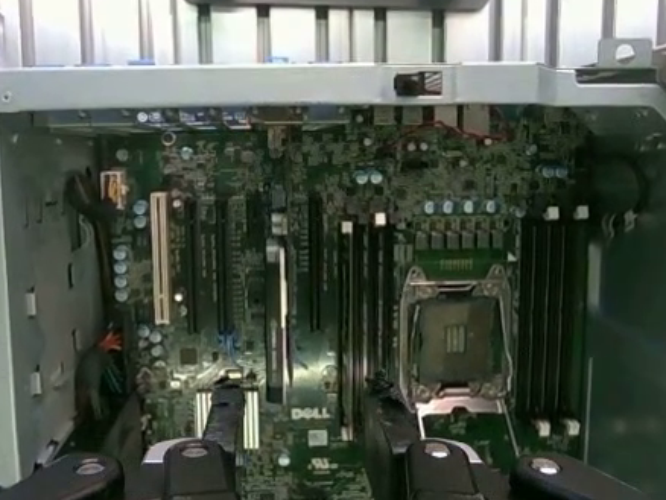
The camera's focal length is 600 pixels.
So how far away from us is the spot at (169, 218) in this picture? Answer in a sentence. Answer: In camera coordinates, the spot at (169, 218) has a depth of 38.3cm.
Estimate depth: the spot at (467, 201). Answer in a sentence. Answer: The spot at (467, 201) appears at a camera distance of 40.7cm.
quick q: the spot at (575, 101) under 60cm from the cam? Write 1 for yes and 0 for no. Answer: 1
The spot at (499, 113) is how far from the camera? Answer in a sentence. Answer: The depth of the spot at (499, 113) is 40.3cm.
